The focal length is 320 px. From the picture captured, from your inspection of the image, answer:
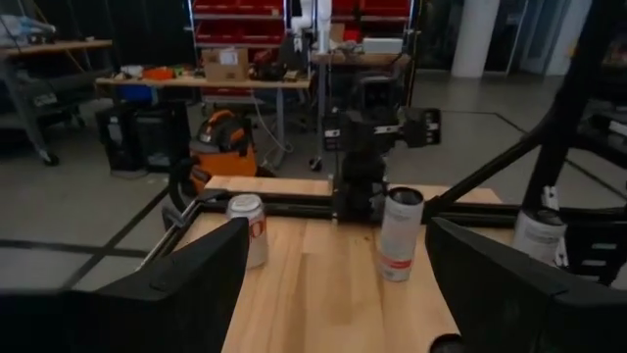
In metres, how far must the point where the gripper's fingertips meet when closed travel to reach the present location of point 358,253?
0.519

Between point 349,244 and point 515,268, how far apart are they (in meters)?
0.575

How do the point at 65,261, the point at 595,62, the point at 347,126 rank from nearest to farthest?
the point at 347,126 → the point at 595,62 → the point at 65,261

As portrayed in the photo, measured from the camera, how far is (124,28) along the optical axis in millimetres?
4022

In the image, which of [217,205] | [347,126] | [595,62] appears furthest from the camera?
[217,205]

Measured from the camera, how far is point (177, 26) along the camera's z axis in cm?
404.2

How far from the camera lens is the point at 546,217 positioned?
441mm

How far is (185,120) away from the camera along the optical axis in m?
3.049

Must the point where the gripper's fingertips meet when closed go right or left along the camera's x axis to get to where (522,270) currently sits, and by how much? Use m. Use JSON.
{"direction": "right", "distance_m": 0.035}

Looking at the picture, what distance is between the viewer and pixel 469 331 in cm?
8.4

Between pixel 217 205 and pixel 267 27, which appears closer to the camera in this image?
pixel 217 205

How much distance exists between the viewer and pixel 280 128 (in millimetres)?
2967

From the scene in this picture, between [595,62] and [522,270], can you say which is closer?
[522,270]

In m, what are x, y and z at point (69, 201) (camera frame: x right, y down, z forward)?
(-1.917, 0.169, 2.441)

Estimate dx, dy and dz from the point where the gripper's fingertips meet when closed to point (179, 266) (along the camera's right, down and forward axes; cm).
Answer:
(-3.9, 0.0, -4.2)

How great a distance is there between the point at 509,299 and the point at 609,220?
85.1cm

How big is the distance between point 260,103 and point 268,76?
1.248 meters

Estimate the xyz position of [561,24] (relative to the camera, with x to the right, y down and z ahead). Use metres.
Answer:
(4.423, -2.797, 5.639)

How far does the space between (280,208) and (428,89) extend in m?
5.264

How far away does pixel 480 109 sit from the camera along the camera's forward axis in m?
4.688

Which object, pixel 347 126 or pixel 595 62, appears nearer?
pixel 347 126

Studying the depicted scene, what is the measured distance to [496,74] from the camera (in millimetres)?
6365

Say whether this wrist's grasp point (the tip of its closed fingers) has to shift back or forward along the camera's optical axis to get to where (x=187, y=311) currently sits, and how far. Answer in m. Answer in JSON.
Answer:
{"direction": "back", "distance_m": 0.045}

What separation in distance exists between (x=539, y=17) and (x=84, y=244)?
24.589 feet

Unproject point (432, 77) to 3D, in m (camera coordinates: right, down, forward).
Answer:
(2.175, -1.894, 5.880)

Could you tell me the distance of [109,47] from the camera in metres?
3.738

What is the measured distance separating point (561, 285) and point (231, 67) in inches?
110.07
